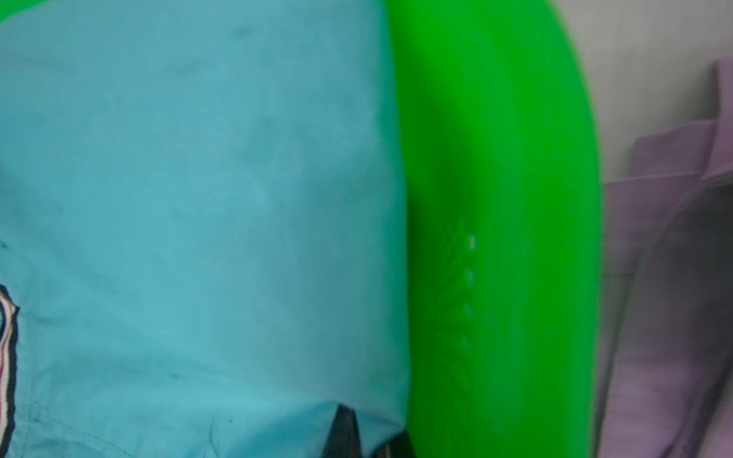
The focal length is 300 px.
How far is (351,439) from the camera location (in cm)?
7.3

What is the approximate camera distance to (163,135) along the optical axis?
0.360ft

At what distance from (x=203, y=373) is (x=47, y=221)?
0.09 metres

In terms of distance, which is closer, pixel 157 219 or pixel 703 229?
pixel 703 229

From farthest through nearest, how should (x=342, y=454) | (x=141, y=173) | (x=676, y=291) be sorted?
(x=141, y=173)
(x=676, y=291)
(x=342, y=454)

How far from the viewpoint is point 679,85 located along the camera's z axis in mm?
115

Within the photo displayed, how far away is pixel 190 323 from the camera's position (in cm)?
11.7

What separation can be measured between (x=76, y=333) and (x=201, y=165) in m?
0.09

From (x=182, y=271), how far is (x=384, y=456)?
9.3 cm

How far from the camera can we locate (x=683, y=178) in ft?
0.30

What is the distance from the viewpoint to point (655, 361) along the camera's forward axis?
0.309 ft

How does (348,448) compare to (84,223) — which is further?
(84,223)

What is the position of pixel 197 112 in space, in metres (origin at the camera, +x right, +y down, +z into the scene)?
(-0.058, -0.037, 0.105)

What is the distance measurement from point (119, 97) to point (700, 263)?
199 mm

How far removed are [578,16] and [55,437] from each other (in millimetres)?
289

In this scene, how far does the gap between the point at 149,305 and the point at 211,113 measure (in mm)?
75

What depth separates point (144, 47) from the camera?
109 millimetres

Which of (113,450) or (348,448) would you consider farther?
(113,450)

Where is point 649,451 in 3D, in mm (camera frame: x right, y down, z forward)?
(94, 69, 95)

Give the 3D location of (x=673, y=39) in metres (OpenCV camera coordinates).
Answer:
(0.119, -0.068, 0.116)

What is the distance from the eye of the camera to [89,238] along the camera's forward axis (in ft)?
0.40

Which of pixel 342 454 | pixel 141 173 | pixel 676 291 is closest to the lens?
pixel 342 454

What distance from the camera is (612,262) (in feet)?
0.35
